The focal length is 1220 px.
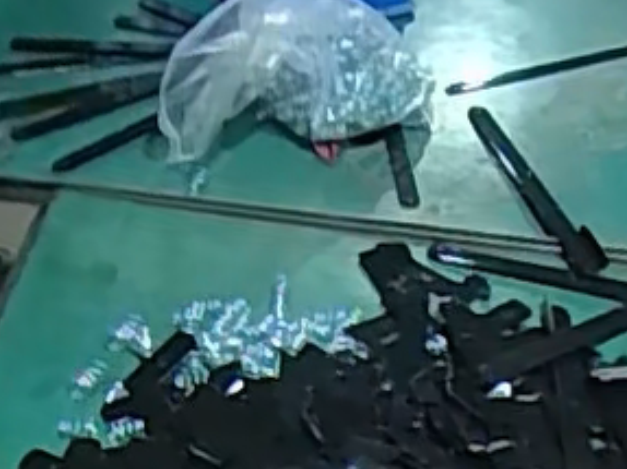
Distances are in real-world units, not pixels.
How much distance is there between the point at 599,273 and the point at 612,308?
28 mm

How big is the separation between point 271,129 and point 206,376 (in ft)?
0.902

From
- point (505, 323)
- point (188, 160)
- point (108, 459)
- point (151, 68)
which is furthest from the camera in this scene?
point (151, 68)

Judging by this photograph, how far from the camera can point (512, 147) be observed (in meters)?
0.957

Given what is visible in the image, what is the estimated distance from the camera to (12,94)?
1.028m

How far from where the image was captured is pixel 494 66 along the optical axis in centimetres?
107.2

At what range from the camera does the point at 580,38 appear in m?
1.065

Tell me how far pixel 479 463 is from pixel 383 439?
0.058 metres

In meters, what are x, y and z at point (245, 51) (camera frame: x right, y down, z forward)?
(-0.050, -0.135, 0.903)

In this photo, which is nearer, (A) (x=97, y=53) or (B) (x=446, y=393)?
(B) (x=446, y=393)

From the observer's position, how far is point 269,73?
912 millimetres

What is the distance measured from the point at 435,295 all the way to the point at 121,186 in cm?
24.3

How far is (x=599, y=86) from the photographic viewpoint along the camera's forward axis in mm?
1021

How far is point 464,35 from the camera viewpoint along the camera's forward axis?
1.085 metres

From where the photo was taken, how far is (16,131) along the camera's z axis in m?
0.963

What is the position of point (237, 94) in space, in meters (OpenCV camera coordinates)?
(-0.059, -0.108, 0.945)

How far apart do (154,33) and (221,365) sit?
1.369 feet

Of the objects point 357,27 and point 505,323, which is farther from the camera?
point 357,27

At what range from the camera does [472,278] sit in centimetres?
85.0

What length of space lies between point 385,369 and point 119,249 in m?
0.226

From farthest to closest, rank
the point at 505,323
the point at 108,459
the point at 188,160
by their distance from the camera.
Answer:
the point at 188,160 > the point at 505,323 > the point at 108,459

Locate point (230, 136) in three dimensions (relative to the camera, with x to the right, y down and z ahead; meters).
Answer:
(-0.066, -0.078, 0.973)

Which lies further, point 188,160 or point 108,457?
point 188,160
